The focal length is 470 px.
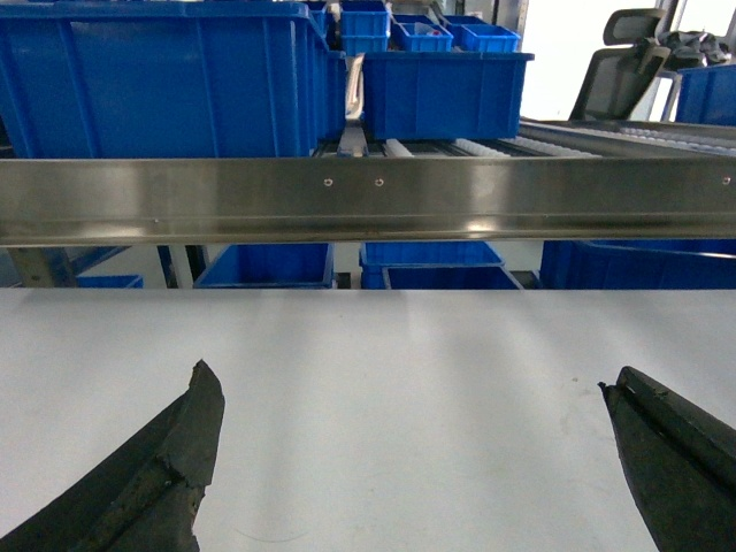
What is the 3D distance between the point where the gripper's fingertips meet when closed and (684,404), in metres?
0.051

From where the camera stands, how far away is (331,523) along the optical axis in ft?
1.128

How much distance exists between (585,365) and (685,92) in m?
1.122

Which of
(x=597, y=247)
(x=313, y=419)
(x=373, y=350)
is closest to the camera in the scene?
(x=313, y=419)

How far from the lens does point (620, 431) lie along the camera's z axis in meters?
0.097

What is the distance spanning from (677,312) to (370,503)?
474 mm

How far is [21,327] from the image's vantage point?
0.554 m

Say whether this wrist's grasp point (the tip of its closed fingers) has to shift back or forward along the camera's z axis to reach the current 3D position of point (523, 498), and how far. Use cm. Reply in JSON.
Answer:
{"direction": "forward", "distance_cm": 26.3}

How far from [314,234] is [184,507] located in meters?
0.479

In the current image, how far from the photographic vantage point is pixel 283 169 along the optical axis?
51.4cm

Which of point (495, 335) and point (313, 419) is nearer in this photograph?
point (313, 419)

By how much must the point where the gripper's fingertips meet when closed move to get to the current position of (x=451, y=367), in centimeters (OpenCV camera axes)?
(6.8, 6.2, 39.8)

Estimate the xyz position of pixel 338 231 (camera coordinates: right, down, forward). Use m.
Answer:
(-0.047, -0.066, 0.554)

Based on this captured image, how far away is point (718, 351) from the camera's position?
0.531 m

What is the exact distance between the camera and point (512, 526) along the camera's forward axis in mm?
344

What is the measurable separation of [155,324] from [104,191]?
0.162m

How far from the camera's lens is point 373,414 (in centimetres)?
43.7

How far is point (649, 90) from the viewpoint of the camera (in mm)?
1873

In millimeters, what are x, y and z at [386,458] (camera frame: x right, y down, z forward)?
(7, 144, 395)

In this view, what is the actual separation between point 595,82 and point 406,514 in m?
1.922

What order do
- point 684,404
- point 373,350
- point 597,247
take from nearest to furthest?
point 684,404 → point 373,350 → point 597,247

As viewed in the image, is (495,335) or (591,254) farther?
(591,254)

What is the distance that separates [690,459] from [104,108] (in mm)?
585

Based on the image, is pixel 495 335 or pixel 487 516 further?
pixel 495 335

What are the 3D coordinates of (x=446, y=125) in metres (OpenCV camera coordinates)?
(0.141, -0.337, 0.973)

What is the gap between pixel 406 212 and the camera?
54.8 centimetres

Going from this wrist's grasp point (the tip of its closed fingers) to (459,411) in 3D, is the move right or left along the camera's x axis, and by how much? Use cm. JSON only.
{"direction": "right", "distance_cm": 6.8}
